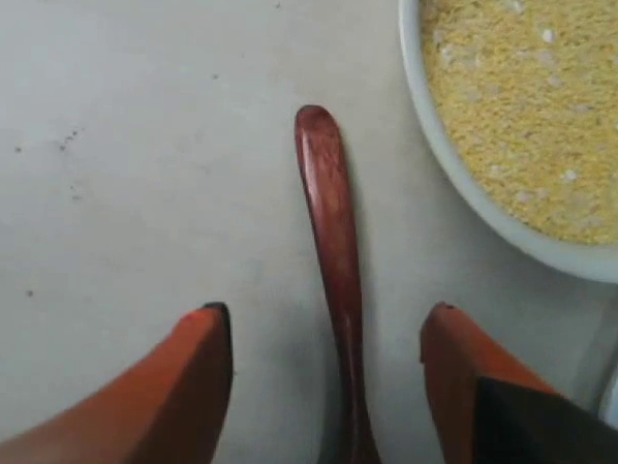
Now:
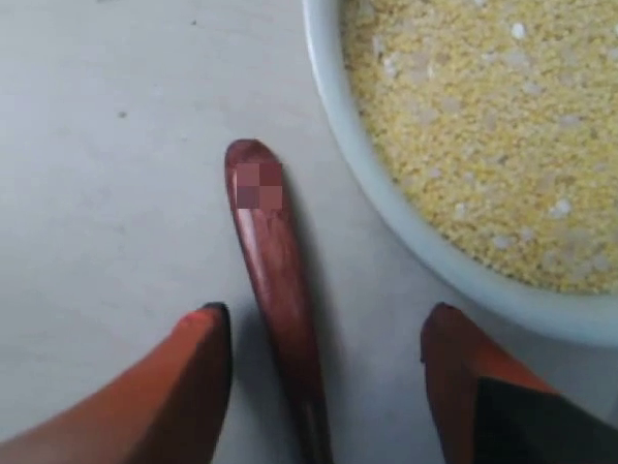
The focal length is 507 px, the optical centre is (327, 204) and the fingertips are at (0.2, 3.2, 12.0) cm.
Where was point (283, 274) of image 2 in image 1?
[338, 217]
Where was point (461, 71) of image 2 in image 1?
[501, 63]
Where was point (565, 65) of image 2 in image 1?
[581, 65]
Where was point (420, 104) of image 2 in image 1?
[468, 86]
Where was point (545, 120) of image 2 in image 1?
[562, 107]
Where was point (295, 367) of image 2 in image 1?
[340, 294]
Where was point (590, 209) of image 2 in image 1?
[590, 178]
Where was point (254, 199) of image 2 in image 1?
[319, 156]
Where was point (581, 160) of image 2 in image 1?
[586, 140]
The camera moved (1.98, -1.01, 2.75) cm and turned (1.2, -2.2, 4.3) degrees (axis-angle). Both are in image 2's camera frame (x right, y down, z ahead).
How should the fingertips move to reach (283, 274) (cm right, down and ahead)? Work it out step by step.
Same point in image 1: (338, 217)
Lens distortion: small
Corrected for the turn = (338, 217) rotated by (-1.2, 2.2, -4.3) degrees = (359, 226)
Shift in x = 359 - 283 = 76 px
Pixels from centre = 359 - 327 = 32 px
Depth = (focal length * move right - pixels from centre * move ahead) / shift = (507 * 1.98 - 32 * 2.75) / 76 = (1003.86 - 88) / 76 = 915.86 / 76 = 12.1 cm
Right of the camera = (x - centre x) * depth / focal length = (283 - 327) * 12.1 / 507 = -1.1 cm
Down from the camera = (y - centre y) * depth / focal length = (274 - 204) * 12.1 / 507 = 1.7 cm
From the fingertips = (right, down, depth) - fingertips = (-1.1, 1.7, 12.1) - (0.2, 3.2, 12.0) = (-1.3, -1.5, 0.1) cm
Between the fingers? maybe
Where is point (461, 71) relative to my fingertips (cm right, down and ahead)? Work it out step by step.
Same point in image 1: (501, 63)
Lens distortion: small
Corrected for the turn = (501, 63) rotated by (-1.2, 2.2, -4.3) degrees = (511, 59)
Shift in x = 511 - 461 = 50 px
Pixels from centre = 511 - 327 = 184 px
Depth = (focal length * move right - pixels from centre * move ahead) / shift = (507 * 1.98 - 184 * 2.75) / 50 = (1003.86 - 506) / 50 = 497.86 / 50 = 10.0 cm
Right of the camera = (x - centre x) * depth / focal length = (461 - 327) * 10.0 / 507 = 2.6 cm
Down from the camera = (y - centre y) * depth / focal length = (71 - 204) * 10.0 / 507 = -2.6 cm
From the fingertips = (right, down, depth) - fingertips = (2.6, -2.6, 10.0) - (0.2, 3.2, 12.0) = (2.4, -5.8, -2.0) cm
Between the fingers? no
